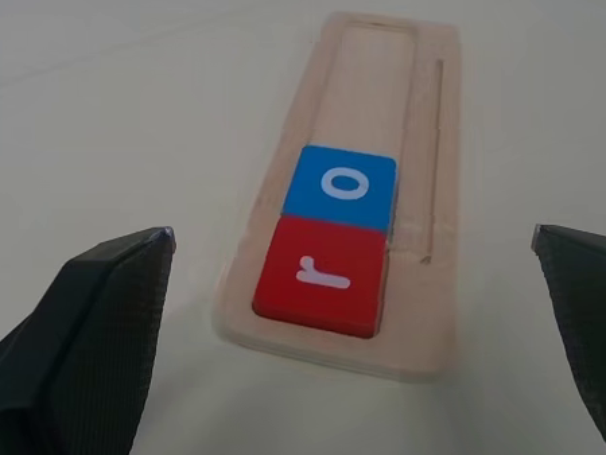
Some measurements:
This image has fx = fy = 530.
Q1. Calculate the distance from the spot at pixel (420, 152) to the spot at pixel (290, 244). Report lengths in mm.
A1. Around 64mm, point to point.

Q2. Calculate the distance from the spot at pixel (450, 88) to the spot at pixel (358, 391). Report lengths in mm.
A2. Around 131mm, point to point.

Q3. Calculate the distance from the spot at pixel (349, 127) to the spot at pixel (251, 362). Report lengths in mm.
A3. Around 95mm, point to point.

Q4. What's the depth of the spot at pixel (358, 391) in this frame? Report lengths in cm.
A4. Looks like 13.2cm.

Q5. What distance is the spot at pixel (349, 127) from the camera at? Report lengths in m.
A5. Around 0.192m.

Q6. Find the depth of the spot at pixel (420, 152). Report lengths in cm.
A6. The camera is 18.1cm from the spot at pixel (420, 152).

